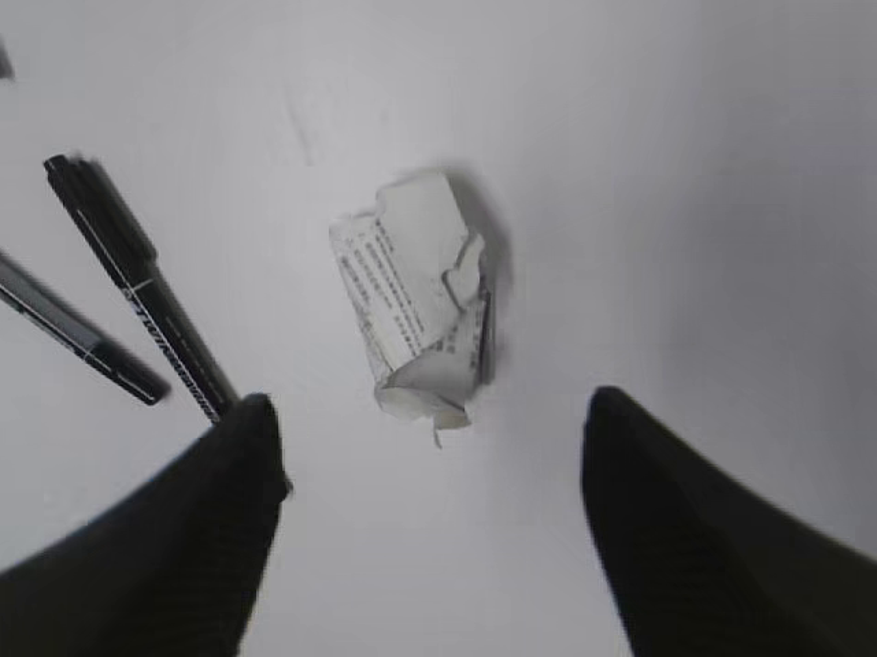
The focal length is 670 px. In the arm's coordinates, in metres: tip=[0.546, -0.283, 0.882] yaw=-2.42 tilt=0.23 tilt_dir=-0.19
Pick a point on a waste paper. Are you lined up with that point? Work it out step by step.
Waste paper: at (420, 303)
Where the gripper would land: (473, 306)
Offset right in the image ≈ -0.018 m
Offset up in the image ≈ 0.000 m
Image right, in the arm's axes = (cos(yaw), sin(yaw)) = (cos(-2.42), sin(-2.42)) = (-0.751, -0.661)
Image up, in the arm's axes = (-sin(yaw), cos(yaw)) = (0.661, -0.751)
Move = offset right * image right + offset up * image up = -0.018 * (-0.751, -0.661) + 0.000 * (0.661, -0.751) = (0.014, 0.012) m
Goal = tip + move = (0.546, -0.283) + (0.014, 0.012) = (0.560, -0.271) m
Distance to move = sqrt(0.014^2 + 0.012^2) = 0.018 m
Lined up (within 0.02 m)? 0.018 < 0.02, so yes
